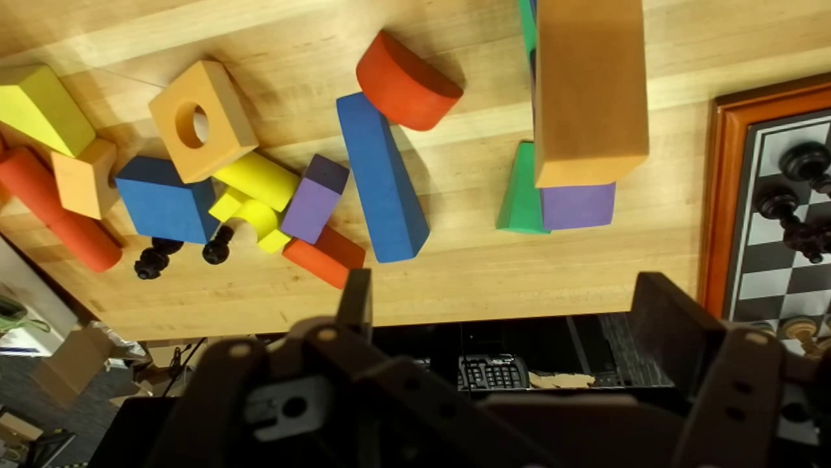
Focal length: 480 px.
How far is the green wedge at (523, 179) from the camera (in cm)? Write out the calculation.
Actual span ≈ 7.8 cm
Edges: (523, 140), (523, 233)
Apparent span = 233 - 140 = 93 px
Distance = focal length * actual span / apparent span = 480 * 7.8 / 93 = 40.3 cm
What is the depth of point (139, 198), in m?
0.456
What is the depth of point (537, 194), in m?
0.400
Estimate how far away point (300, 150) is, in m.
0.439
